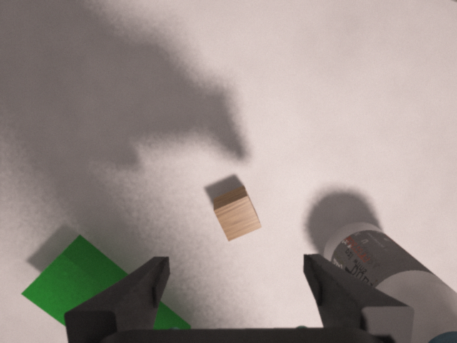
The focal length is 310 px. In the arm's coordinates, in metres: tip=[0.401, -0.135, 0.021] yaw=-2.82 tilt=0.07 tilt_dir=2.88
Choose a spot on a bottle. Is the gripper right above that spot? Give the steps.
Bottle: at (397, 279)
Going straight down, the gripper lands at: (229, 213)
Gap right in the picture ≈ 0.093 m
Gap up in the picture ≈ -0.026 m
Picture right, in the arm's axes = (cos(yaw), sin(yaw)) = (cos(-2.82), sin(-2.82)) = (-0.949, -0.316)
Picture up, in the arm's axes = (-sin(yaw), cos(yaw)) = (0.316, -0.949)
Move = gap right × picture right + gap up × picture up = 0.093 × (-0.949, -0.316) + (-0.026) × (0.316, -0.949) = (-0.096, -0.005) m
Goal = tip + move = (0.401, -0.135) + (-0.096, -0.005) = (0.305, -0.140) m
Length of the move = √((-0.096)² + (-0.005)²) = 0.096 m
Lined up (within 0.02 m)? 0.096 ≥ 0.02, so no
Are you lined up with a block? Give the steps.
Block: at (235, 213)
Going straight down, the gripper lands at: (229, 213)
Gap right in the picture ≈ 0.004 m
Gap up in the picture ≈ 0.000 m
Picture right, in the arm's axes = (cos(yaw), sin(yaw)) = (cos(-2.82), sin(-2.82)) = (-0.949, -0.316)
Picture up, in the arm's axes = (-sin(yaw), cos(yaw)) = (0.316, -0.949)
Move = gap right × picture right + gap up × picture up = 0.004 × (-0.949, -0.316) + 0.000 × (0.316, -0.949) = (-0.004, -0.001) m
Goal = tip + move = (0.401, -0.135) + (-0.004, -0.001) = (0.397, -0.136) m
Length of the move = √((-0.004)² + (-0.001)²) = 0.004 m
Lined up (within 0.02 m)? 0.004 < 0.02, so yes
